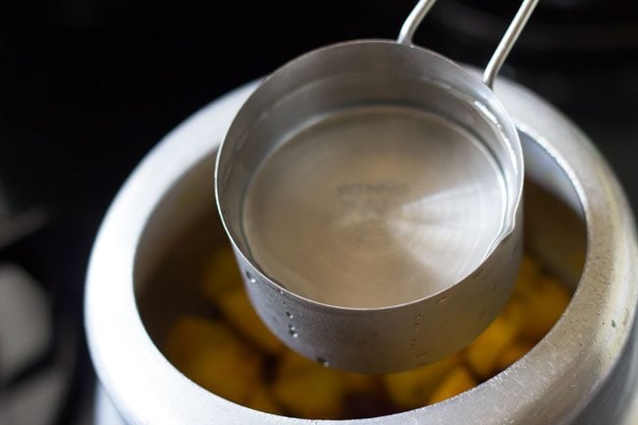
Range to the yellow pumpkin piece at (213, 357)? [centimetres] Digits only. 45
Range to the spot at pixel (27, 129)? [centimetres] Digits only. 59
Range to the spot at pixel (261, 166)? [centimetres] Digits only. 42
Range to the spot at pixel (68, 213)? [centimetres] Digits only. 57
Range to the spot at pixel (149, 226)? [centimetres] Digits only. 43
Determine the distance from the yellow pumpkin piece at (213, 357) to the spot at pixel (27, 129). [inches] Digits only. 8
